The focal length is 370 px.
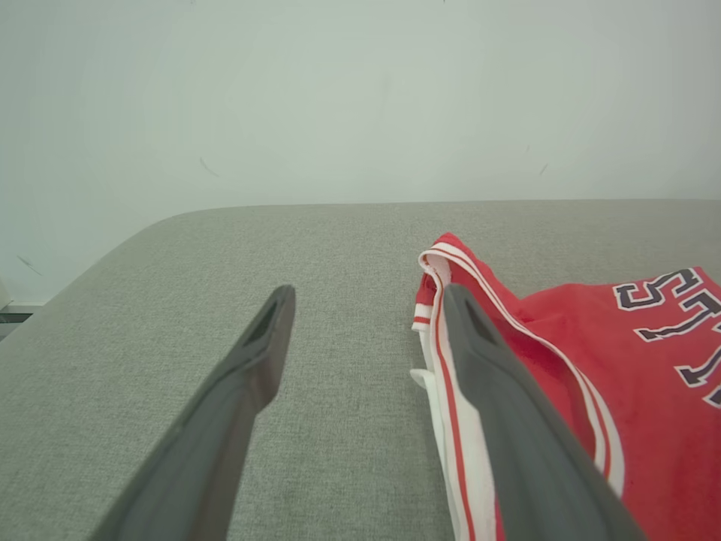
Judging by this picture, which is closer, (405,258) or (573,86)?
(405,258)

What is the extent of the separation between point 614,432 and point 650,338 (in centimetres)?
8.5

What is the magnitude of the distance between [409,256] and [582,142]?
1.515ft

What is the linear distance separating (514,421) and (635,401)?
0.502 ft

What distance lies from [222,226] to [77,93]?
1.365 feet

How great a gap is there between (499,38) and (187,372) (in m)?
0.60

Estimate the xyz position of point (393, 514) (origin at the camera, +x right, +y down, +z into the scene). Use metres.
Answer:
(0.016, 0.117, 0.166)

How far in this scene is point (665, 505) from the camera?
0.441 ft

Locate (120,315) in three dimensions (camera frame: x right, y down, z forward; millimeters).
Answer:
(-200, 38, 300)

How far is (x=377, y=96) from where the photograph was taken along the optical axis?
0.58m

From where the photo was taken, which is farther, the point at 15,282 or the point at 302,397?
the point at 15,282

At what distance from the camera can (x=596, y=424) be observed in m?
0.15

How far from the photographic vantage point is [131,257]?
399mm

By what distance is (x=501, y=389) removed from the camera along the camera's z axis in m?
0.07

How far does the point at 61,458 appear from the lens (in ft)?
0.64

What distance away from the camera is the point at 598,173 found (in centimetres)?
61.9

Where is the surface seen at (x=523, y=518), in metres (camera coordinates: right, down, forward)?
(0.028, 0.043, 0.059)

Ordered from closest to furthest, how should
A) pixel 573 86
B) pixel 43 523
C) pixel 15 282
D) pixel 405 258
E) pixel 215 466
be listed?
pixel 215 466, pixel 43 523, pixel 405 258, pixel 573 86, pixel 15 282

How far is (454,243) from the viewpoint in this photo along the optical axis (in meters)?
0.22

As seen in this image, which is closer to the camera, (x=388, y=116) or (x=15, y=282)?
(x=388, y=116)

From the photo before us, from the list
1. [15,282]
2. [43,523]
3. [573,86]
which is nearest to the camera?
[43,523]

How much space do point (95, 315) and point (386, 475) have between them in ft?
0.92

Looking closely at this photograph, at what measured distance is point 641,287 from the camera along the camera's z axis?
0.807 feet
